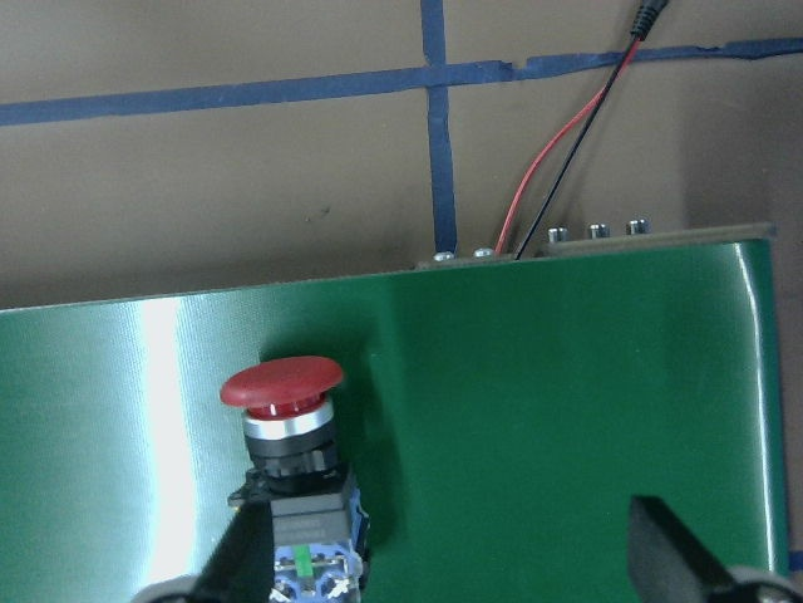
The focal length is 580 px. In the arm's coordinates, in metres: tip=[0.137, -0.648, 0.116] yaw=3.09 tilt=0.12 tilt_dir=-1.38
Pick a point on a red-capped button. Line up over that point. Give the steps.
Red-capped button: at (285, 388)
Where the gripper would land: (441, 462)
Offset right in the image ≈ -0.051 m
Offset up in the image ≈ 0.030 m
Image right, in the arm's axes = (cos(yaw), sin(yaw)) = (cos(3.09), sin(3.09)) = (-0.999, 0.052)
Image up, in the arm's axes = (-sin(yaw), cos(yaw)) = (-0.052, -0.999)
Move = offset right × image right + offset up × image up = -0.051 × (-0.999, 0.052) + 0.030 × (-0.052, -0.999) = (0.049, -0.033) m
Goal = tip + move = (0.137, -0.648) + (0.049, -0.033) = (0.186, -0.681) m
Length of the move = √(0.049² + (-0.033)²) = 0.059 m
Already lined up (within 0.02 m)? 0.059 ≥ 0.02, so no
